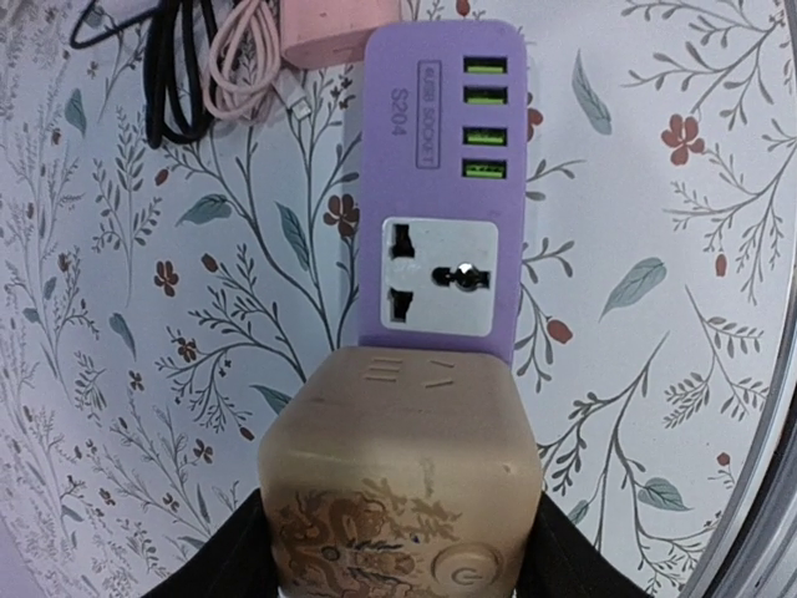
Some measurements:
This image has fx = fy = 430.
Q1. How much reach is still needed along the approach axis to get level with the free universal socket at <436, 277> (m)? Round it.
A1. The free universal socket at <436, 277>: 0.05 m.

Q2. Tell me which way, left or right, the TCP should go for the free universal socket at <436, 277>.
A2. Should be right.

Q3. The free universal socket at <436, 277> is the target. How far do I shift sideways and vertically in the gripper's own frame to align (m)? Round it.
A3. Move the gripper 0.01 m to the right and 0.04 m up.

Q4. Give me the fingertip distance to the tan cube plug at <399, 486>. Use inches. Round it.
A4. That's about 1 in.

